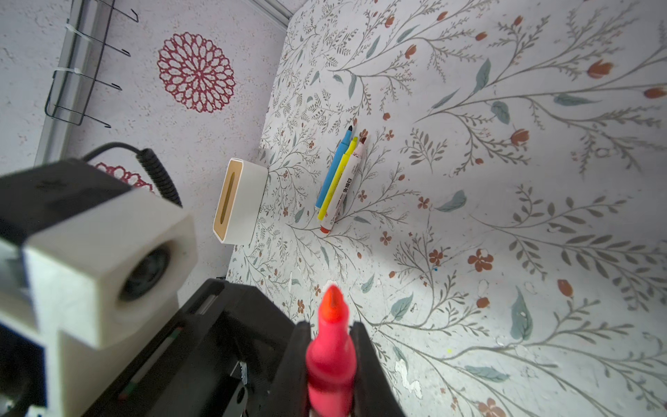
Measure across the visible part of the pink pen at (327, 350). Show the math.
Actual size ≈ 1.4 cm
Endpoints: (306, 350), (355, 350)
Apparent size = 355 − 306 = 49 px
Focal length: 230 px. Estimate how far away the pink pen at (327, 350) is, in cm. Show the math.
Depth = focal length × actual size ÷ apparent size = 230 × 1.4 ÷ 49 = 6.6 cm
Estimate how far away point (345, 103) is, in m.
0.361
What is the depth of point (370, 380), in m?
0.064
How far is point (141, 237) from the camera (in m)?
0.063
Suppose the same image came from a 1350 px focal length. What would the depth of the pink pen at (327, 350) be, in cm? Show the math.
Depth = focal length × actual size ÷ apparent size = 1350 × 1.4 ÷ 49 = 38.6 cm
